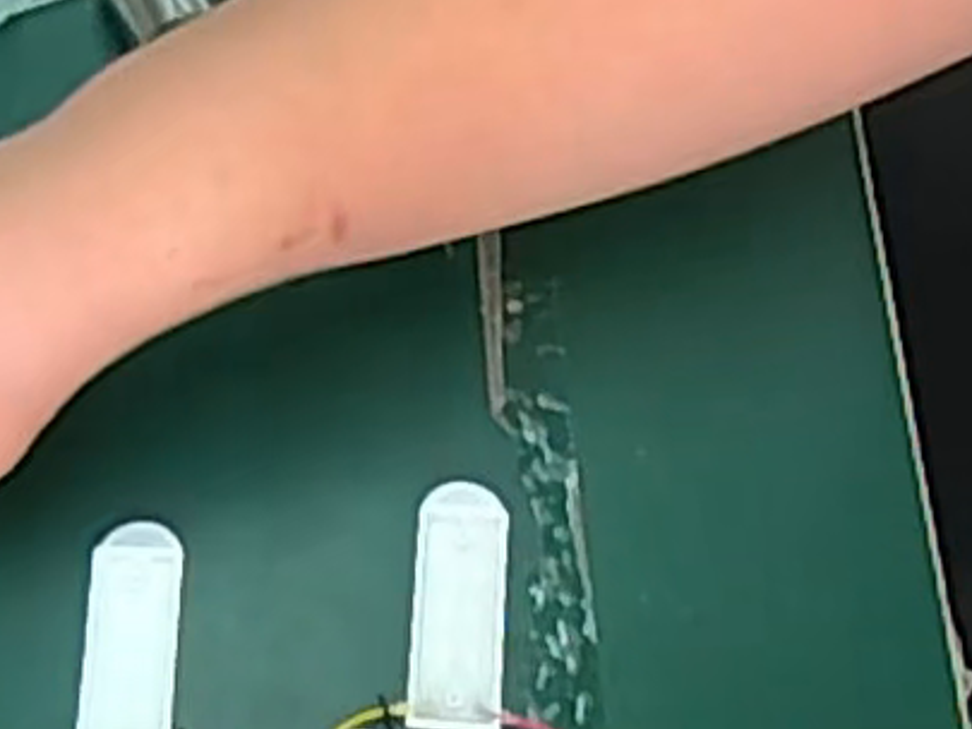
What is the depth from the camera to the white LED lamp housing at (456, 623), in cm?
33.7
